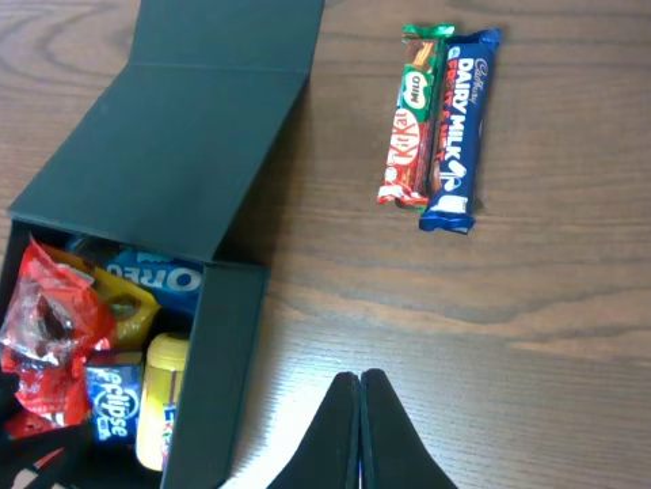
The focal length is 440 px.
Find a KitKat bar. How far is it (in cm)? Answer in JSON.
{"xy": [404, 181], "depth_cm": 31.2}
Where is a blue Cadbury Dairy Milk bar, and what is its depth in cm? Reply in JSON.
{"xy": [446, 216], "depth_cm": 30.0}
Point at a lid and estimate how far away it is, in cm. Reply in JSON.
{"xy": [143, 182], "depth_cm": 33.4}
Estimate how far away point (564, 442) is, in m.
0.284
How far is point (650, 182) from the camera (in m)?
0.281
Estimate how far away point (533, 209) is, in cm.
30.2
